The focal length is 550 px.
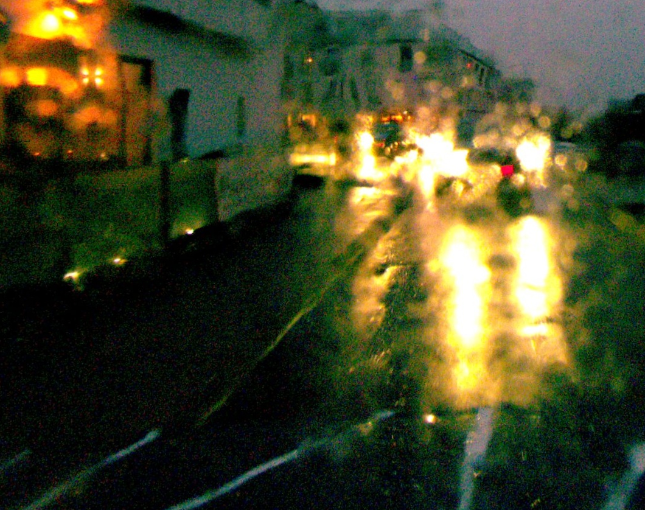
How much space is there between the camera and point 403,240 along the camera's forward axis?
857cm

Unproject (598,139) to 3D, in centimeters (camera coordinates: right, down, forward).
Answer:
(1257, -494, 2311)

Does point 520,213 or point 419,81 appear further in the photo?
point 419,81

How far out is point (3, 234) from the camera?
464 cm

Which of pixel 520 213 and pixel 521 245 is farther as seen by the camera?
pixel 520 213

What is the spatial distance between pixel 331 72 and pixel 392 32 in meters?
7.22

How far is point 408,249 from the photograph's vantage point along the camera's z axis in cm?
784

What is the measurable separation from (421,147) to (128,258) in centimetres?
1588

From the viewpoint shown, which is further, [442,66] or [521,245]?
[442,66]

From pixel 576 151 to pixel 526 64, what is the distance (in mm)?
36700

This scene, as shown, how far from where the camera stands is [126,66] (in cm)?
970

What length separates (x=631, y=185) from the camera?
12.0 m

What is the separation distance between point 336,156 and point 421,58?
36.7m

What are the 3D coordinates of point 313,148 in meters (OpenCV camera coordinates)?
(-0.20, -3.05, 16.64)

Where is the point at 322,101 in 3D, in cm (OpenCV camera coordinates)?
(-2, -1463, 5437)

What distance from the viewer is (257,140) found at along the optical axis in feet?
48.8

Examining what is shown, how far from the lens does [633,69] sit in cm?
616

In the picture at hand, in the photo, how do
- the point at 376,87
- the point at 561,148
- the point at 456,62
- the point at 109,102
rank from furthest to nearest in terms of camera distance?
the point at 376,87
the point at 456,62
the point at 561,148
the point at 109,102

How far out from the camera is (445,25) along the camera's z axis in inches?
2155

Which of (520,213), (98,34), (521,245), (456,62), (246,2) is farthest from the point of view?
(456,62)

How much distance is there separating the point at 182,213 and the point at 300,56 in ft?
167

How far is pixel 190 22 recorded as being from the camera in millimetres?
11192

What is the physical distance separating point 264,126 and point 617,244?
34.3ft
